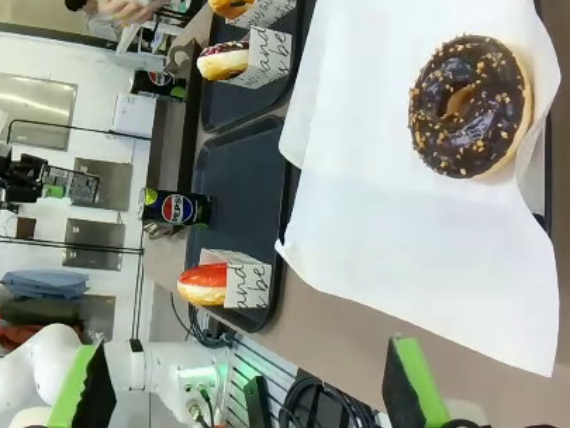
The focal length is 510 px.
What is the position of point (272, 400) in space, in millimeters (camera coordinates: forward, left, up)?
(871, 18, -333)

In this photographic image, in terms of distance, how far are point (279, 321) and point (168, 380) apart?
0.685m

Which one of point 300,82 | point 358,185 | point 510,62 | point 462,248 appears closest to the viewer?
point 510,62

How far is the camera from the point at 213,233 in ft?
2.518

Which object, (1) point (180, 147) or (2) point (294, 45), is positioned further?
(1) point (180, 147)

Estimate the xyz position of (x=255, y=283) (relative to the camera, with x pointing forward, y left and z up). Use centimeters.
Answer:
(58.1, 3.3, -8.0)

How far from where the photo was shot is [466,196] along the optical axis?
32.8 centimetres

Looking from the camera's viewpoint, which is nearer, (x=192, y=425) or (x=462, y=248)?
(x=462, y=248)

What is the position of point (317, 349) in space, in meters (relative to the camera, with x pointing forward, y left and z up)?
(0.491, -0.033, -0.133)

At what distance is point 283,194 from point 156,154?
616 mm

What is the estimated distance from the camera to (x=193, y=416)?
3.476ft

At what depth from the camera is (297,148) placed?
507 mm

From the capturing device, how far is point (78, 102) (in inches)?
115.21

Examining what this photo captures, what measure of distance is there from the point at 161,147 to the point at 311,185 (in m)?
0.679

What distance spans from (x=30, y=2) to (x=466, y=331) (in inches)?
141.54

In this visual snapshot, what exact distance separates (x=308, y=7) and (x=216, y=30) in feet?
1.067

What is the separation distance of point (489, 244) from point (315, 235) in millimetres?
186

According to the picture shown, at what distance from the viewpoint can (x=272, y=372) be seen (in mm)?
877

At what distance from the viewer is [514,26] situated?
30.0cm

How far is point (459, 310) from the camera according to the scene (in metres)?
0.321

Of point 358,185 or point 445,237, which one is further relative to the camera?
point 358,185

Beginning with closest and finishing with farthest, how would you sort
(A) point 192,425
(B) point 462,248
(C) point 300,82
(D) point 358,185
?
1. (B) point 462,248
2. (D) point 358,185
3. (C) point 300,82
4. (A) point 192,425

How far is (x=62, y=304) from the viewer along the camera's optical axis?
9.494ft
